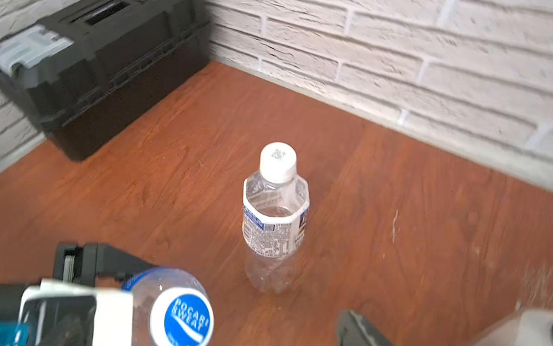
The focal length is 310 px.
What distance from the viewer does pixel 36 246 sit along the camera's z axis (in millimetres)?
433

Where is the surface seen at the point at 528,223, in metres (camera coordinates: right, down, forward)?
(0.325, 0.060, 0.494)

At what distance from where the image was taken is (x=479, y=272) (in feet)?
1.48

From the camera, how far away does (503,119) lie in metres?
0.53

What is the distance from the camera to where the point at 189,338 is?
18.8cm

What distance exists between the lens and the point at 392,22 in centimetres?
52.4

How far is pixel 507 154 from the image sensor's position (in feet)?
1.80

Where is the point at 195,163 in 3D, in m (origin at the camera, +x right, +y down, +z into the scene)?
(-0.137, -0.015, 0.502)

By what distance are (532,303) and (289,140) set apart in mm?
357

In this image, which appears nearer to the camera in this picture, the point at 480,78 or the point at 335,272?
the point at 335,272

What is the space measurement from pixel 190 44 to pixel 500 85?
0.51m

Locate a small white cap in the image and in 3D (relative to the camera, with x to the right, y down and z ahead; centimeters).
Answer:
(278, 160), at (-0.2, -1.2, 30.1)

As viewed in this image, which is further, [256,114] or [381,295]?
[256,114]

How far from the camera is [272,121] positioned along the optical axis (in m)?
0.59

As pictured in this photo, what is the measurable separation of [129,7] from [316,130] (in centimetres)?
39.2

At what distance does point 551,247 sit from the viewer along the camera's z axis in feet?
1.56

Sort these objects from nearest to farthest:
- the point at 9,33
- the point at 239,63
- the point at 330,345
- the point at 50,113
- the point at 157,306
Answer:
the point at 157,306
the point at 330,345
the point at 50,113
the point at 9,33
the point at 239,63

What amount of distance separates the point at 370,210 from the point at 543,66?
27.0cm
